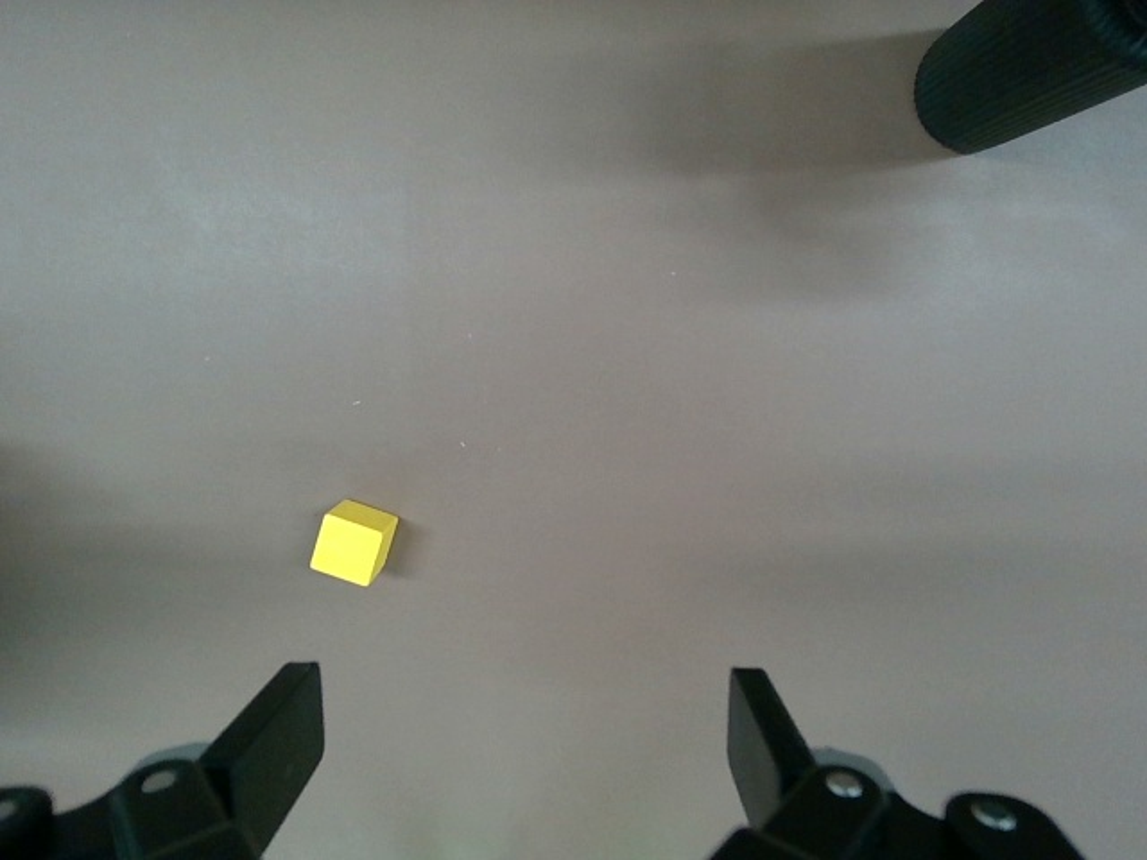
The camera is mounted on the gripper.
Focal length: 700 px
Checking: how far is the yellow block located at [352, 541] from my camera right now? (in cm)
55
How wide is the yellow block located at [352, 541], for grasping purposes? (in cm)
6
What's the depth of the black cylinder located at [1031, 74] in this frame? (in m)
0.41
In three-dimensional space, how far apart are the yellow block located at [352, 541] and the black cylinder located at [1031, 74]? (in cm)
56
